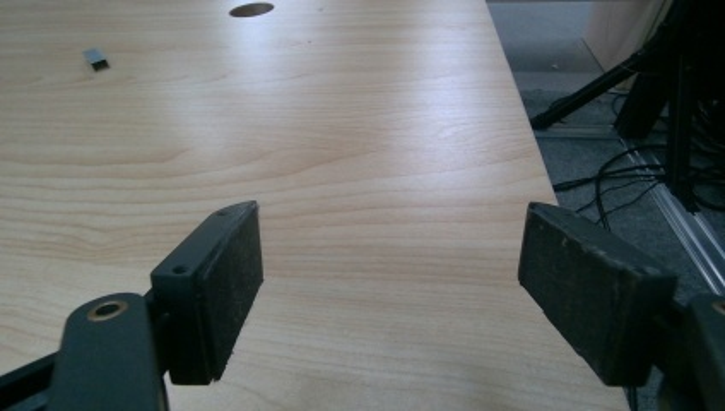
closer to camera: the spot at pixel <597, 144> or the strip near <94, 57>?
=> The strip near <94, 57>.
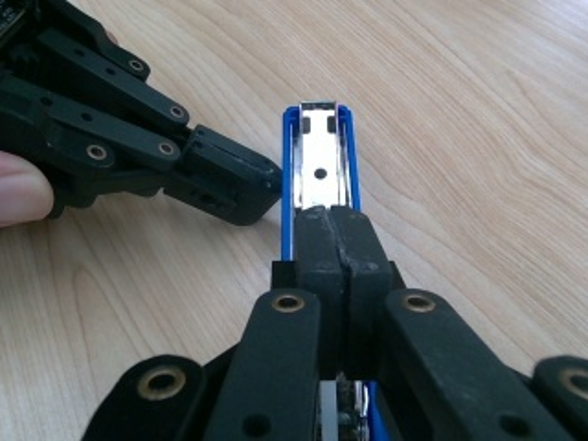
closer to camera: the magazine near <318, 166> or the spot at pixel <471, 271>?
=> The magazine near <318, 166>.
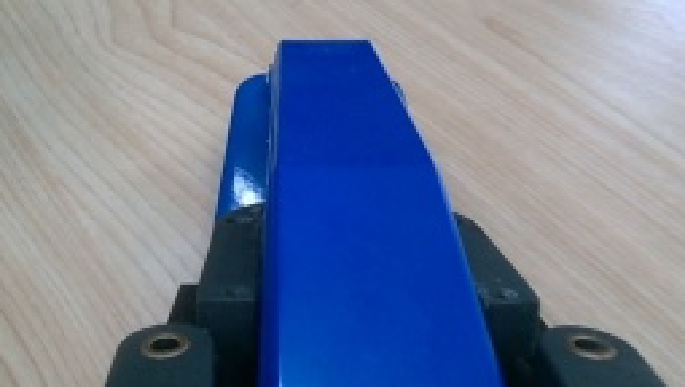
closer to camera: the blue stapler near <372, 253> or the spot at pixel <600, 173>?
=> The blue stapler near <372, 253>.
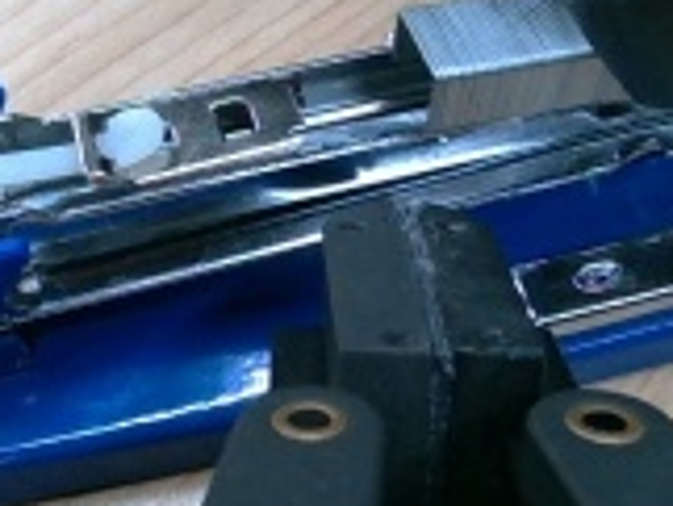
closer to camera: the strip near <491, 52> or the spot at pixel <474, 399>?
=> The spot at pixel <474, 399>.
